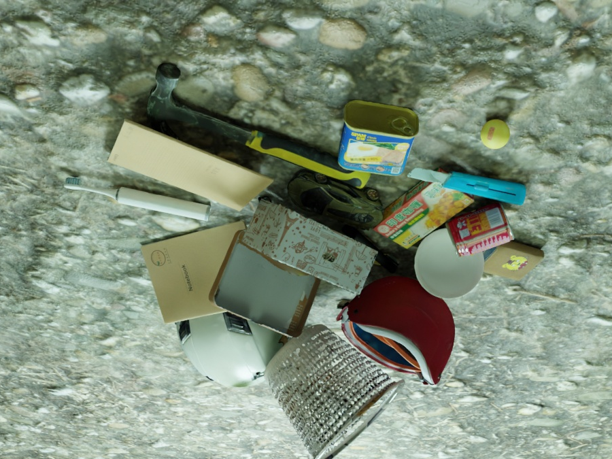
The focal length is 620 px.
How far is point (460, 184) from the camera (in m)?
0.924
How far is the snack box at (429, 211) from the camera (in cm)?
99.6
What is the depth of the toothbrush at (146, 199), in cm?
98.3
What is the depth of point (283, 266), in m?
1.047
